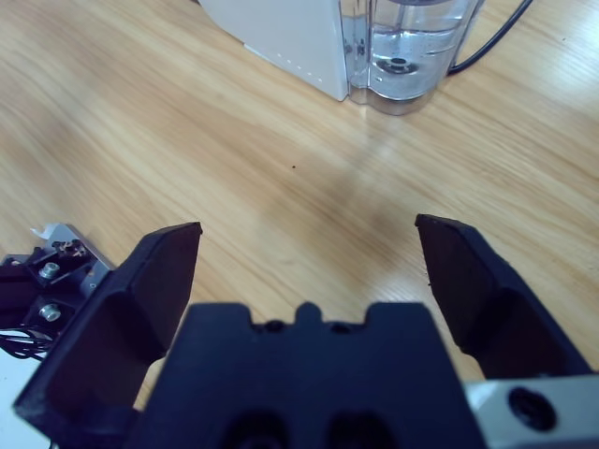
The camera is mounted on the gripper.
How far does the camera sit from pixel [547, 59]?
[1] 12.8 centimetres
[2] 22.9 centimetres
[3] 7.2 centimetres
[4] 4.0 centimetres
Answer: 2
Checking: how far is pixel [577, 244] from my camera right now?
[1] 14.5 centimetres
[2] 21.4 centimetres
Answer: 2
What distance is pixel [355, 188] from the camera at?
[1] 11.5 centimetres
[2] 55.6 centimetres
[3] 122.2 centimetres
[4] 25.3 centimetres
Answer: 4
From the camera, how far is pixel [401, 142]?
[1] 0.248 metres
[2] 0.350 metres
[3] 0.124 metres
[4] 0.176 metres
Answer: 1
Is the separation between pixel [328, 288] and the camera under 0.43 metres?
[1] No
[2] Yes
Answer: 2
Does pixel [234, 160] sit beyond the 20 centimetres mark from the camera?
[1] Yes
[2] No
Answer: 1
